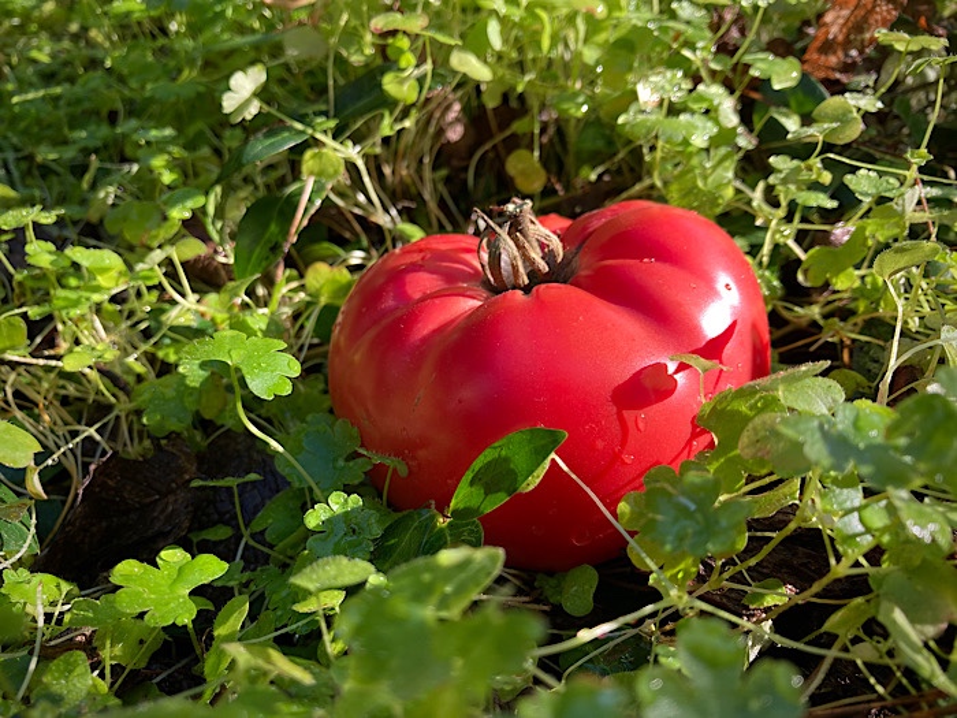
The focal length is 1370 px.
From the camera, how far is the brown calyx (metres)?
0.303
Could you estimate how much farther the surface at (x=375, y=105) is from the camera than the shaded leaf near (x=505, y=471) (metres)?
0.099
What depth would a depth sensor at the camera report for the green stem near (x=268, y=438) (metres)?
0.276
Is the surface at (x=414, y=461) further away from the camera than the surface at (x=572, y=25)? (Y/N)
N
